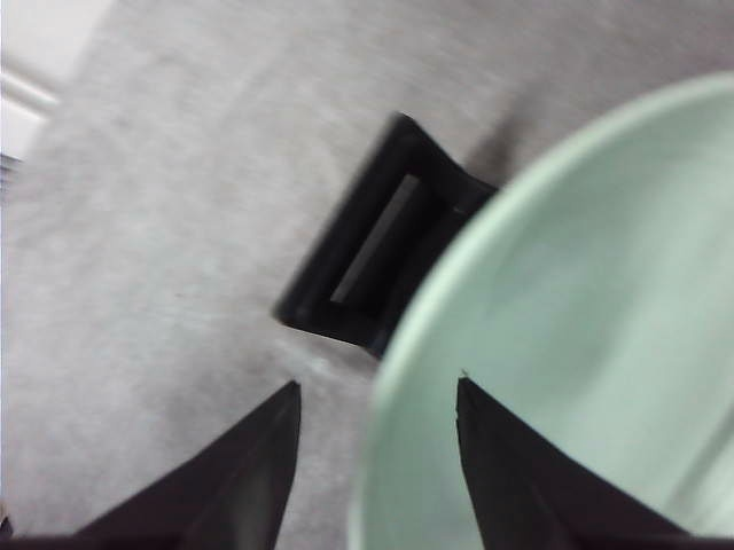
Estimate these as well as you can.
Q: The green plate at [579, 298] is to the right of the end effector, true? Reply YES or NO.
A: YES
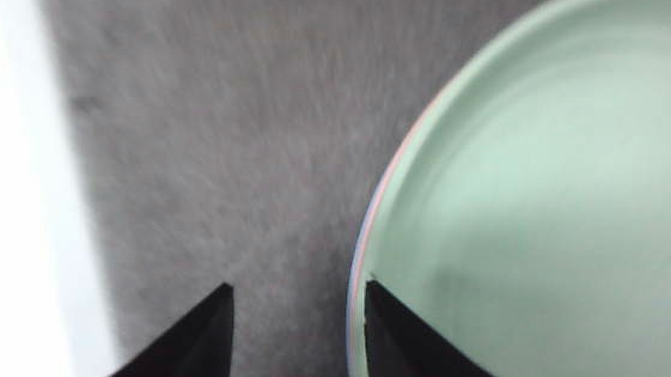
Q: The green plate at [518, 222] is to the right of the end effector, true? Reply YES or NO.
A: YES
